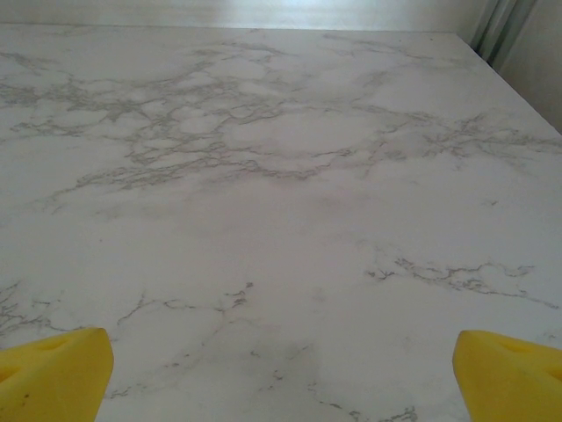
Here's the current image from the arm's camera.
viewer distance to the spot at <371, 134>	10.9 in
shallower of the spot at <154, 65> and the spot at <429, 304>	the spot at <429, 304>
foreground pick, the spot at <364, 93> vs the spot at <466, 366>	the spot at <466, 366>
the spot at <364, 93> → the spot at <445, 321> length	8.7 in
depth to the spot at <445, 321>	6.8 in
the spot at <554, 176> camera depth	10.0 in
Distance (the spot at <429, 304>, the spot at <371, 134>)	5.8 in
